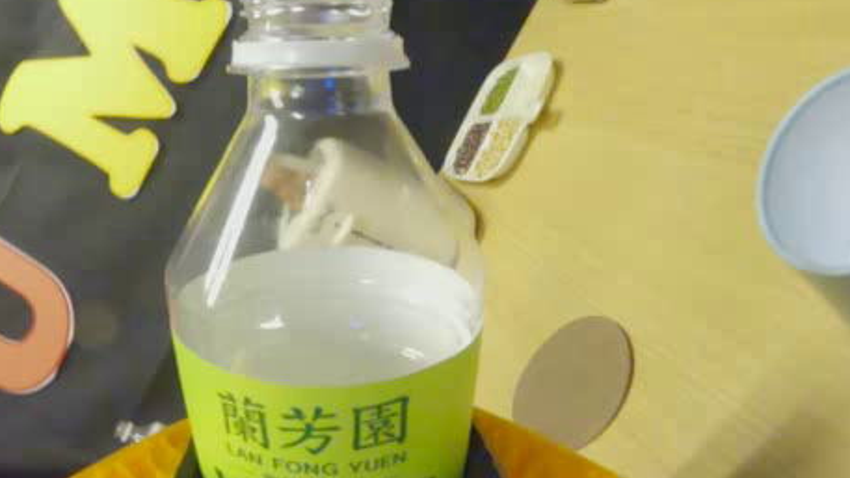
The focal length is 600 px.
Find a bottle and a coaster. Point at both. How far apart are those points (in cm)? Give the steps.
Bottle: pixel (324, 274), depth ≈ 9.5 cm
Coaster: pixel (581, 372), depth ≈ 29.9 cm
Gap across the image ≈ 17.5 cm
Depth gap = 29.9 - 9.5 = 20.4 cm
Straight-line distance = √(gap across the image² + depth gap²) = √(17.5² + 20.4²) = 26.9 cm
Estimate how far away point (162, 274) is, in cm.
83.2
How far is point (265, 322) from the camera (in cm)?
9.4
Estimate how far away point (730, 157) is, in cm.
27.1
